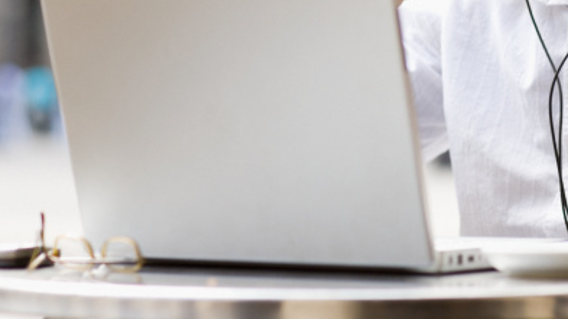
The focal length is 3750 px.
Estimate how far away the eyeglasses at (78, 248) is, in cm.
321.8
